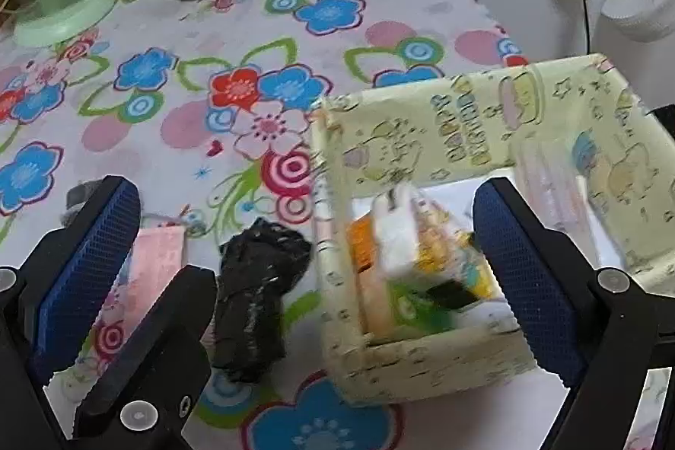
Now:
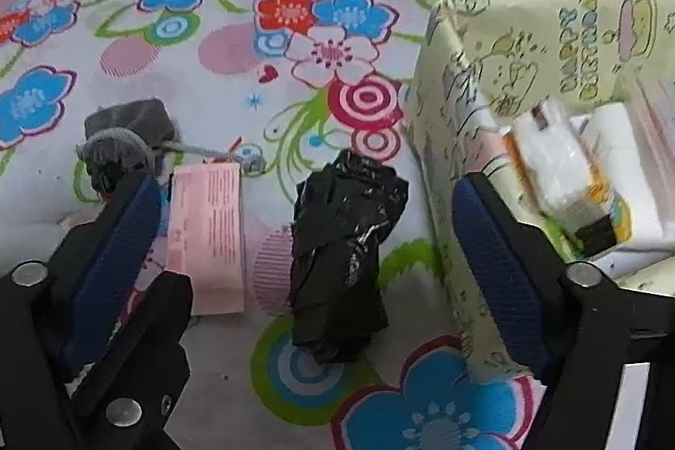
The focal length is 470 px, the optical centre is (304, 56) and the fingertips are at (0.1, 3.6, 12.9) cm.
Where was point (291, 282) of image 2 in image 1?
[214, 320]
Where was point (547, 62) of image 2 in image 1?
[429, 139]
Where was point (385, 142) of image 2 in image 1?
[303, 207]
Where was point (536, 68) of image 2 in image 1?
[419, 145]
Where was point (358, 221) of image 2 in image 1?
[262, 276]
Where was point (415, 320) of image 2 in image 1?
[309, 353]
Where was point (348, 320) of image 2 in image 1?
[249, 351]
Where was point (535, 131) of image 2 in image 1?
[385, 211]
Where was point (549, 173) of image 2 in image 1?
[388, 248]
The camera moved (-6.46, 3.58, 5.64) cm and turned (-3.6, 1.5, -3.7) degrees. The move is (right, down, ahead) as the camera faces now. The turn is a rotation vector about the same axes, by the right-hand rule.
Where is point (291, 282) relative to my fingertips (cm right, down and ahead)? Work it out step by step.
Match in image 1: (214, 320)
Lens distortion: too large to triangulate
Estimated depth: about 20.0 cm
Right of the camera: about -0.6 cm
Down from the camera: about 10.5 cm
Offset = (right, down, depth) - fingertips = (-0.6, 10.5, 20.0) - (0.1, 3.6, 12.9) = (-0.7, 6.9, 7.1) cm
If I closed now, would that point be between the fingertips? no
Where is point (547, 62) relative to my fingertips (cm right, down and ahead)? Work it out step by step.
Match in image 1: (429, 139)
Lens distortion: too large to triangulate
Estimated depth: about 23.3 cm
Right of the camera: about 13.3 cm
Down from the camera: about 0.3 cm
Offset = (right, down, depth) - fingertips = (13.3, 0.3, 23.3) - (0.1, 3.6, 12.9) = (13.2, -3.3, 10.4) cm
If I closed now, would that point be between the fingertips? no
